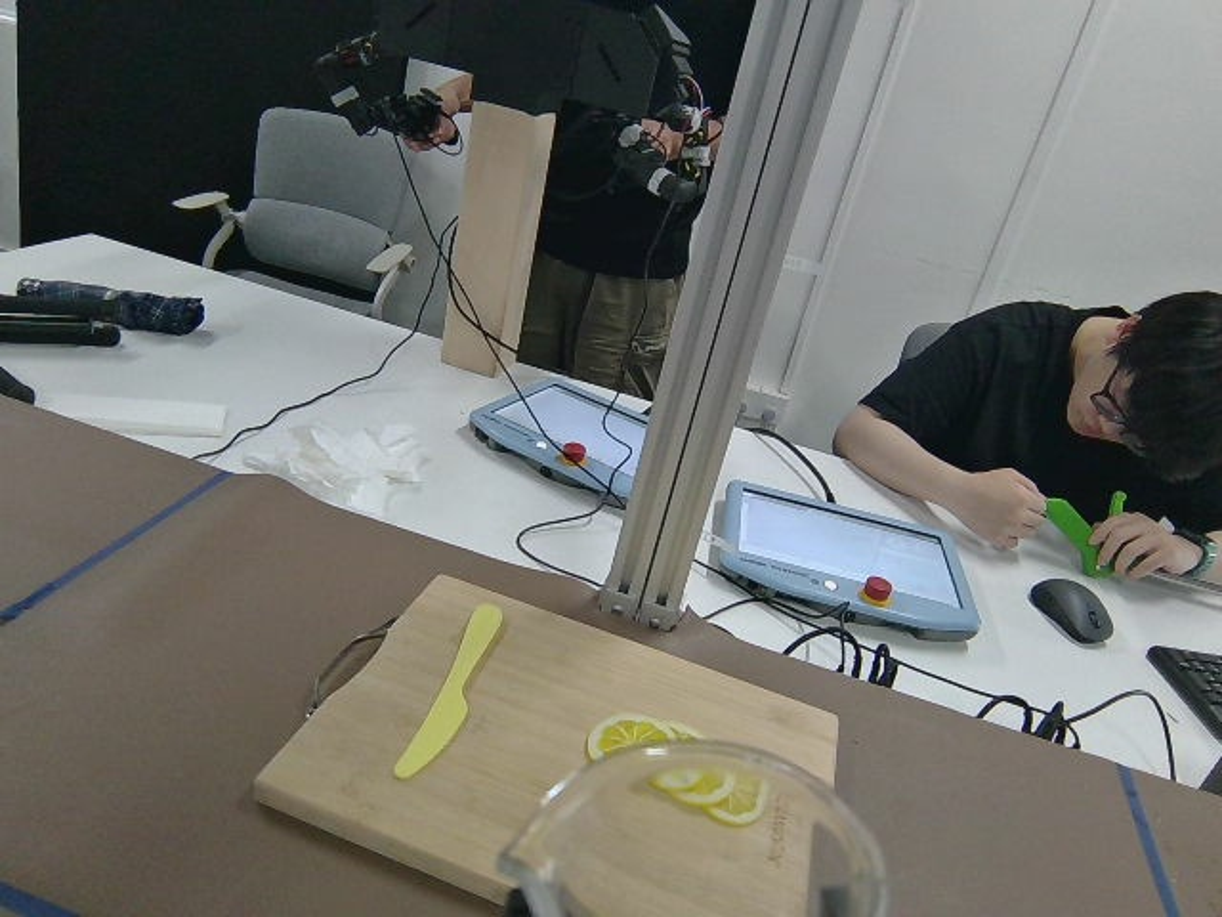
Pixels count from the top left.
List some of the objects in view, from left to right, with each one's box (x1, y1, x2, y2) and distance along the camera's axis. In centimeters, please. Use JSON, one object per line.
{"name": "gray office chair", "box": [174, 109, 414, 319], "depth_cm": 244.7}
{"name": "white crumpled tissue", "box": [244, 424, 428, 518], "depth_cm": 98.7}
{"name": "wooden cutting board", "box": [254, 577, 838, 902], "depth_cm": 60.7}
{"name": "yellow knife", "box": [393, 604, 502, 779], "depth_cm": 57.3}
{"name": "lemon slice", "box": [586, 713, 676, 760], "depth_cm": 58.8}
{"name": "black computer mouse", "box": [1029, 579, 1113, 644], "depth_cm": 106.7}

